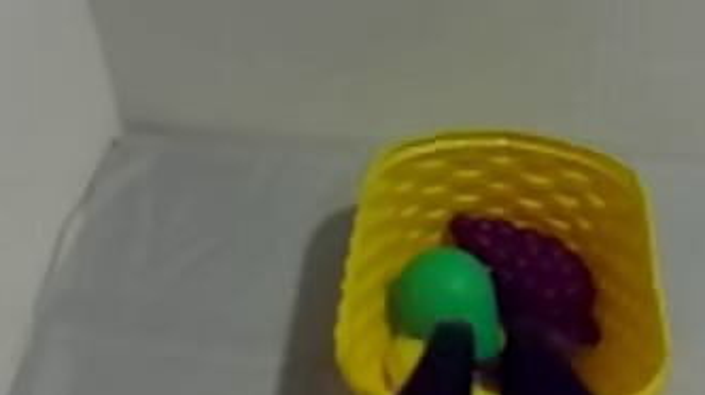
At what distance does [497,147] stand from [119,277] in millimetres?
330

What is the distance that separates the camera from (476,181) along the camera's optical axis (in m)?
0.613

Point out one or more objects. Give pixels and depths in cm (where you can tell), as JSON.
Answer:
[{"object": "green pear", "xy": [444, 298]}, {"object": "grey-white cloth", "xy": [181, 340], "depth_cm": 62.2}, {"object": "yellow basket", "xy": [500, 153], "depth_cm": 59.9}]

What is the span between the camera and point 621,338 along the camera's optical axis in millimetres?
530

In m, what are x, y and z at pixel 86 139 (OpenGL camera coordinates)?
(-0.240, 0.050, -0.711)

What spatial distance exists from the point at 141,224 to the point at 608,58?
1.409 ft

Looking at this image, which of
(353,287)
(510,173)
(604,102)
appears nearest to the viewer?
(353,287)

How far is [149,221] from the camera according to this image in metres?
0.715

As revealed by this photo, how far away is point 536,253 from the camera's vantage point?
1.946ft

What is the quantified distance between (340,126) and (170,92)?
16.6 cm

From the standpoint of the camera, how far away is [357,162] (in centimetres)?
74.3

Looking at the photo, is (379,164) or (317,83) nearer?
(379,164)

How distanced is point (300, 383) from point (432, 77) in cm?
28.5

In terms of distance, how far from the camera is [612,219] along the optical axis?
0.576m

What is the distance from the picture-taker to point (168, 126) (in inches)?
31.14

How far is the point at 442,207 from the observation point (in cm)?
61.9

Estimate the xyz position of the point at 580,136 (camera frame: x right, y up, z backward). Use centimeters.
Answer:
(20.4, 5.4, -71.8)

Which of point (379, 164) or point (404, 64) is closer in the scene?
point (379, 164)
